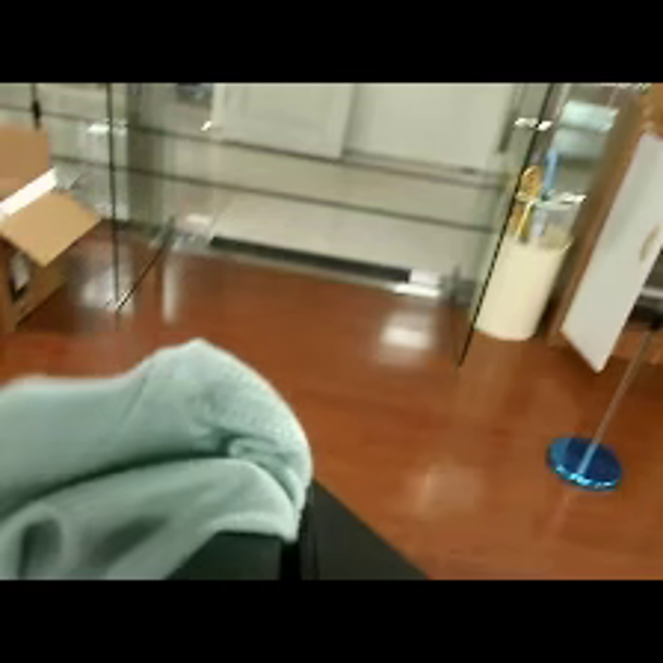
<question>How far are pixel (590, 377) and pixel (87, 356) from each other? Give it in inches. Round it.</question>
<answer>Roughly 35 inches</answer>
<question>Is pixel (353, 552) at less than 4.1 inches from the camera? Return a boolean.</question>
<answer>False</answer>
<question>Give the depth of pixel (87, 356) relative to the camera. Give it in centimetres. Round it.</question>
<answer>Roughly 111 centimetres</answer>
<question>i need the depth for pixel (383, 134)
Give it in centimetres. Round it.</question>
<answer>Roughly 128 centimetres</answer>
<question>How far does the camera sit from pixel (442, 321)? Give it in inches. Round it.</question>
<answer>Roughly 52 inches</answer>
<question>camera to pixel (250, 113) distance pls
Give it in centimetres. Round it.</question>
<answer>Roughly 129 centimetres</answer>
